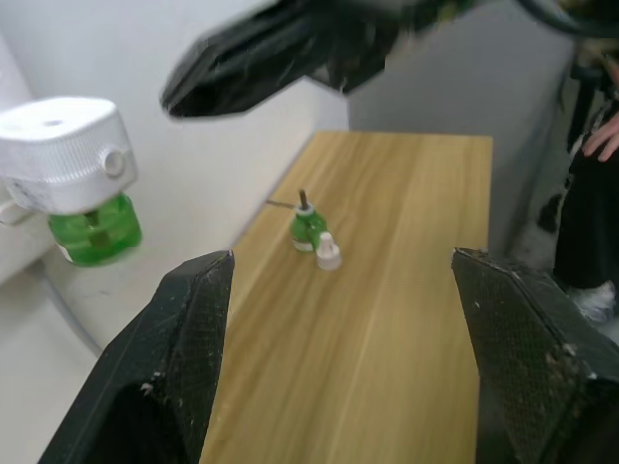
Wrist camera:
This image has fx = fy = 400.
[request] Need depth of the spot at pixel (x=367, y=265) from the camera. Measure in centimetres.
[reply] ~44.5 centimeters
[request] Distance of the small white cap at (x=327, y=253) from the lens? Measure in centimetres.
[reply] ~45.1 centimeters
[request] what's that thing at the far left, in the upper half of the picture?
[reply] It's a white ribbed device with a green bottle fitted underneath.
[request] What's the camera's distance to the spot at pixel (x=290, y=176)? Measure in centimetres.
[reply] ~62.9 centimeters
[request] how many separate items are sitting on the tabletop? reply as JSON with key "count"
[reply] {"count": 2}
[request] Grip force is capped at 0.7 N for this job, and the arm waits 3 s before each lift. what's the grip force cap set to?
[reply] 0.7 N
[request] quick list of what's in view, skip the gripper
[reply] white device, green bottles, white cap, wooden tabletop, part of a person
